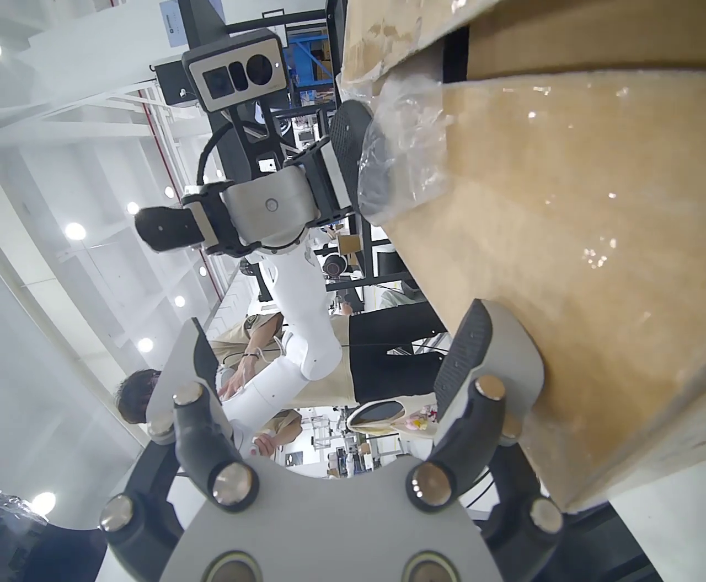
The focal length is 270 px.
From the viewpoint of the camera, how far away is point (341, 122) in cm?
14.0

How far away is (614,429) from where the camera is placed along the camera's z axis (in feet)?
0.226

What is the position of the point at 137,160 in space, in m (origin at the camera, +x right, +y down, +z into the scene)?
(-3.442, -2.299, 4.317)

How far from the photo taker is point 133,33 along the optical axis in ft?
8.909

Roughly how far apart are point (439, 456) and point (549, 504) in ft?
0.098

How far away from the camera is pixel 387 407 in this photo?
129.9 cm

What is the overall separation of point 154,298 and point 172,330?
63.5 cm

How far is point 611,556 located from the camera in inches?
19.77

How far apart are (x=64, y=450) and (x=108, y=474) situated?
0.656 metres

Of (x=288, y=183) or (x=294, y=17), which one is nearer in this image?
(x=288, y=183)

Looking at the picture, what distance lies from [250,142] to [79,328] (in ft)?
13.501

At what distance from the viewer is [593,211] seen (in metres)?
0.064

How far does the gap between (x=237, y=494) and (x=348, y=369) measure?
3.099ft

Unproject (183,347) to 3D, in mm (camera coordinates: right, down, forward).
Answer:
(-58, 19, 98)

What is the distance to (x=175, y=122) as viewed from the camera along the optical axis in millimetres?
4536

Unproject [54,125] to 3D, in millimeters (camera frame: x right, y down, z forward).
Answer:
(-3549, -2139, 2984)

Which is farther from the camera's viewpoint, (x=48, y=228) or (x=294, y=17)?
(x=48, y=228)

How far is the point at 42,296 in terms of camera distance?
2.796 meters

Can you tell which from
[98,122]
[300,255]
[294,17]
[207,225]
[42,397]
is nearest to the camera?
[207,225]

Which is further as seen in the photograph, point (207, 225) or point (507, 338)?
point (207, 225)

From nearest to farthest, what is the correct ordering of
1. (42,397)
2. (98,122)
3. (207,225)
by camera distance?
(207,225) < (42,397) < (98,122)

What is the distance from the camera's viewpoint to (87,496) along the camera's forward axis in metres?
2.743
